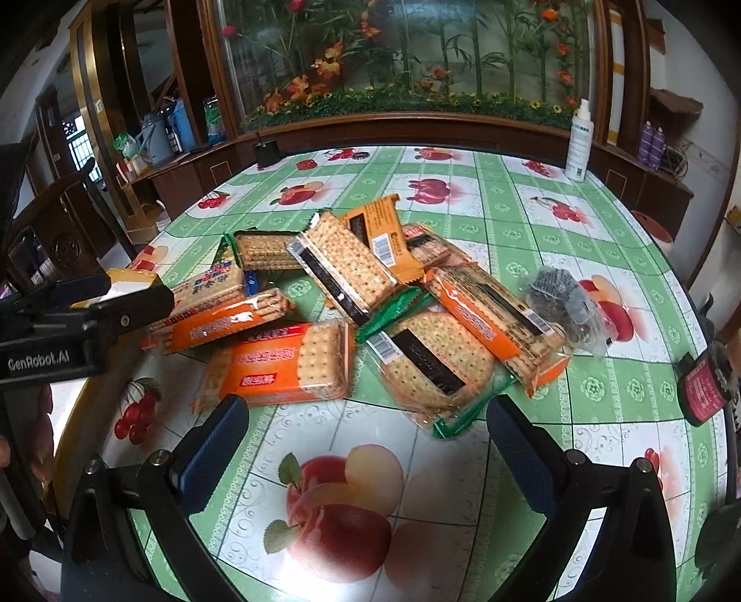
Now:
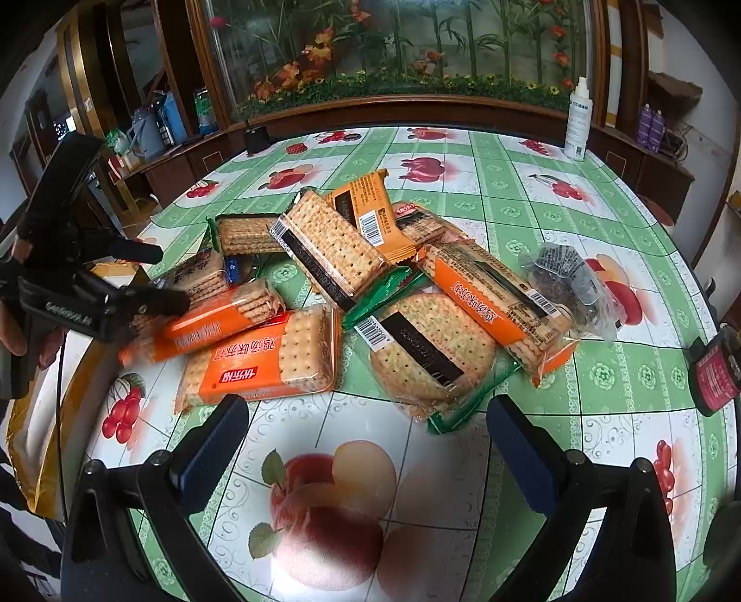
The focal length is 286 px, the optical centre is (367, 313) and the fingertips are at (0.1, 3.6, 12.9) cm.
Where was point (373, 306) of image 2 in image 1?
[384, 322]
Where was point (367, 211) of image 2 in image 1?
[380, 234]
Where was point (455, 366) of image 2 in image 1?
[458, 378]
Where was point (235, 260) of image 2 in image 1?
[254, 276]
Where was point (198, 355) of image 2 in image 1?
[217, 360]
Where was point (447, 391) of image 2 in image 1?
[450, 400]
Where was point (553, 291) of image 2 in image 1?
[548, 311]
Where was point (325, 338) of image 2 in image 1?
[340, 350]
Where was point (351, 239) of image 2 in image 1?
[366, 260]
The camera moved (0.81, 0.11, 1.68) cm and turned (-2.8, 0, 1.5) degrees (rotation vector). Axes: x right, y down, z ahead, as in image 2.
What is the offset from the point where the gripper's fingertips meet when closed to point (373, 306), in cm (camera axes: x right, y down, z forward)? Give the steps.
Match in image 1: (384, 322)
Lens distortion: small
Without the rotation = (384, 322) rotated by (2.8, 0, -1.5) degrees = (384, 308)
Shift in x = 384 - 373 = 11 px
Pixels from centre = 384 - 367 = 17 px
Depth = (focal length * move right - pixels from centre * move ahead) / shift = (286 * 0.81 - 17 * 1.68) / 11 = (231.66 - 28.56) / 11 = 203.1 / 11 = 18.5 cm
Right of the camera = (x - centre x) * depth / focal length = (373 - 367) * 18.5 / 286 = 0.4 cm
Down from the camera = (y - centre y) * depth / focal length = (306 - 313) * 18.5 / 286 = -0.5 cm
Offset = (right, down, depth) - fingertips = (0.4, -0.5, 18.5) - (0.1, 3.6, 12.9) = (0.3, -4.1, 5.6) cm
Between the fingers? no
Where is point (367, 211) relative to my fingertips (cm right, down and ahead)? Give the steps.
Match in image 1: (380, 234)
Lens distortion: small
Without the rotation = (380, 234) rotated by (2.8, 0, -1.5) degrees = (378, 218)
Shift in x = 378 - 367 = 11 px
Pixels from centre = 378 - 367 = 11 px
Depth = (focal length * move right - pixels from centre * move ahead) / shift = (286 * 0.81 - 11 * 1.68) / 11 = (231.66 - 18.48) / 11 = 213.18 / 11 = 19.4 cm
Right of the camera: about 0.0 cm
Down from the camera: about -7.3 cm
Offset = (right, down, depth) - fingertips = (0.0, -7.3, 19.4) - (0.1, 3.6, 12.9) = (-0.1, -10.9, 6.5) cm
Between the fingers? no
